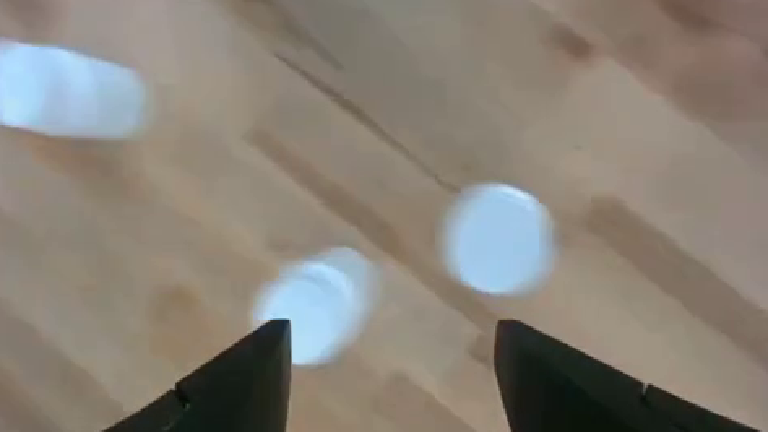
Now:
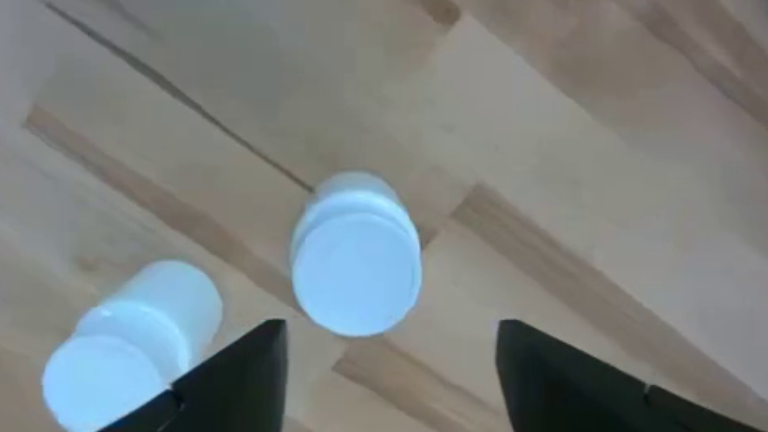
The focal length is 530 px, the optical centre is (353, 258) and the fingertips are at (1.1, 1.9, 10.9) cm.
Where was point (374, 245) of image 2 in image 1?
[513, 222]
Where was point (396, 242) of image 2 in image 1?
[532, 221]
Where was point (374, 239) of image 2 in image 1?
[512, 220]
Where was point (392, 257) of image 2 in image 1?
[525, 239]
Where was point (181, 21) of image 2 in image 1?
[367, 61]
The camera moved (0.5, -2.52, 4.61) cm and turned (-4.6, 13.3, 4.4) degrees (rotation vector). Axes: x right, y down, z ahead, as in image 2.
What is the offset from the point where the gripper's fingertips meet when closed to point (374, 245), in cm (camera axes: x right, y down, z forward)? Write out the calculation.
Match in image 1: (513, 222)
Lens distortion: small
Without the rotation = (513, 222) rotated by (4.6, -13.3, -4.4) degrees = (382, 174)
Parallax in y = 174 - 245 = -71 px
Pixels from centre = 174 - 258 = -84 px
Depth = (focal length · move down - pixels from centre · move ahead) / parallax = (530 · (-2.52) - (-84) · 4.61) / (-71) = (-1335.6 - (-387.24)) / (-71) = -948.36 / (-71) = 13.4 cm
Right of the camera = (x - centre x) · depth / focal length = (374 - 353) · 13.4 / 530 = 0.5 cm
Down from the camera = (y - centre y) · depth / focal length = (245 - 258) · 13.4 / 530 = -0.3 cm
From the fingertips = (right, down, depth) - fingertips = (0.5, -0.3, 13.4) - (1.1, 1.9, 10.9) = (-0.6, -2.2, 2.5) cm
Would the fingertips close on that exact spot? no
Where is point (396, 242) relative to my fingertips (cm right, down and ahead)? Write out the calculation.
Match in image 1: (532, 221)
Lens distortion: small
Without the rotation = (532, 221) rotated by (4.6, -13.3, -4.4) degrees = (399, 172)
Parallax in y = 172 - 242 = -70 px
Pixels from centre = 172 - 258 = -86 px
Depth = (focal length · move down - pixels from centre · move ahead) / parallax = (530 · (-2.52) - (-86) · 4.61) / (-70) = (-1335.6 - (-396.46)) / (-70) = -939.14 / (-70) = 13.4 cm
Right of the camera = (x - centre x) · depth / focal length = (396 - 353) · 13.4 / 530 = 1.1 cm
Down from the camera = (y - centre y) · depth / focal length = (242 - 258) · 13.4 / 530 = -0.4 cm
From the fingertips = (right, down, depth) - fingertips = (1.1, -0.4, 13.4) - (1.1, 1.9, 10.9) = (0.0, -2.3, 2.5) cm
Would the fingertips close on that exact spot? no
